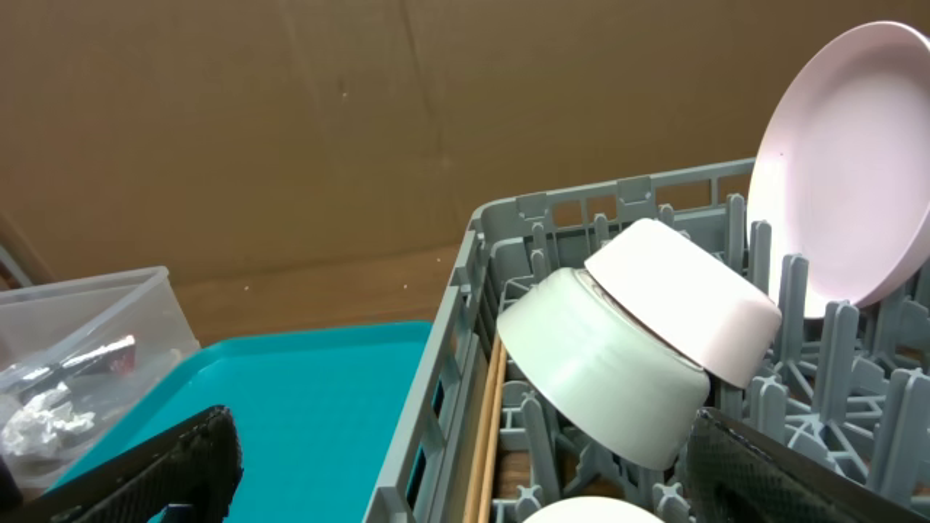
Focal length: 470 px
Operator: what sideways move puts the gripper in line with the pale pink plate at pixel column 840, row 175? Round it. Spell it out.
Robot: right ten inches
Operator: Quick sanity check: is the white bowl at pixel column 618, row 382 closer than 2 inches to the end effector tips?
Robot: nope
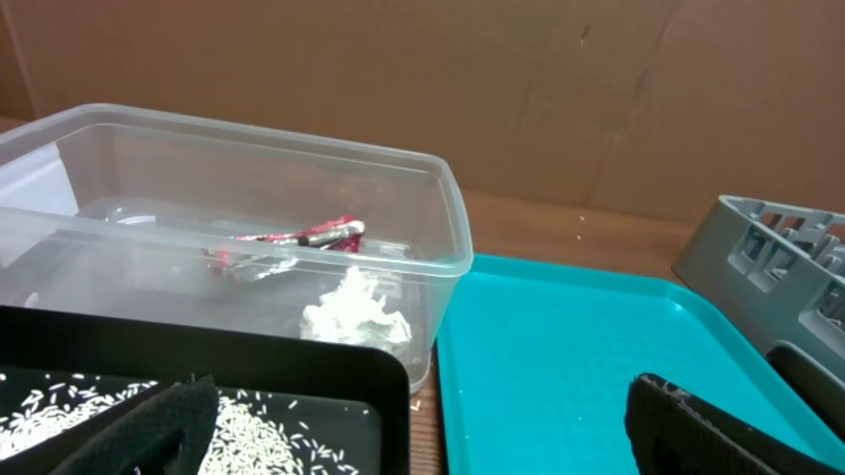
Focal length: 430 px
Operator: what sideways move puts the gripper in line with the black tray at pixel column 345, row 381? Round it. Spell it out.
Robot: left two inches
